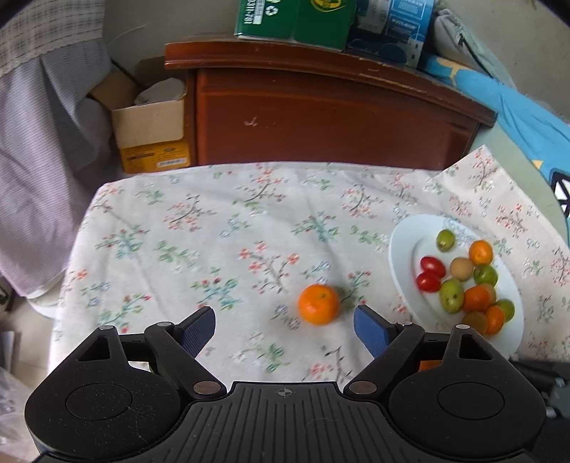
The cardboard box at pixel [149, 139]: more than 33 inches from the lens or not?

No

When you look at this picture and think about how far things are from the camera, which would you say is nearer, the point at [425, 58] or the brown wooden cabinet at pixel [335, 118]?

The brown wooden cabinet at pixel [335, 118]

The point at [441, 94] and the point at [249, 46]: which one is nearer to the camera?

The point at [249, 46]

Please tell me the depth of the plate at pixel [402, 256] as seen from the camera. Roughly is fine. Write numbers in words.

Ten inches

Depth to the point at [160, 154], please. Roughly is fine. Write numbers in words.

Sixteen inches

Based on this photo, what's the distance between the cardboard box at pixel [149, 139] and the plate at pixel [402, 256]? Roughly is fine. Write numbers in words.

Sixteen inches

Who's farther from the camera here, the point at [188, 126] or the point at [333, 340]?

The point at [188, 126]

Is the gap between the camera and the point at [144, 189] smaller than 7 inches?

No

